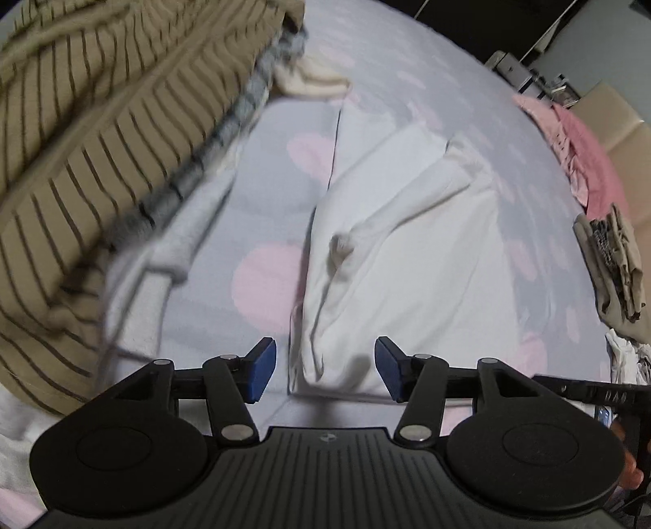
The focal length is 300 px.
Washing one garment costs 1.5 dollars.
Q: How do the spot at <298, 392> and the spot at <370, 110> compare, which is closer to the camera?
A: the spot at <298, 392>
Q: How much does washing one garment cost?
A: It costs 1.5 dollars.
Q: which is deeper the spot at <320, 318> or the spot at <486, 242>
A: the spot at <486, 242>
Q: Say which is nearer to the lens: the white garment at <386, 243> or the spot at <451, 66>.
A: the white garment at <386, 243>
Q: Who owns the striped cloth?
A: Can't tell from the photo.
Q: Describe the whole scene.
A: Clothes and cloths lie on a bed covered with a pale grey sheet with pink dots. A brown striped cloth is heaped on the left, a folded white one is in the middle, and pink and olive ones lie on the right. A black gripper with two blue-tipped fingers is in the foreground.
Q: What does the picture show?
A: A black gripper with blue-tipped fingers is held over a bed with a folded white cloth and other clothes on it.
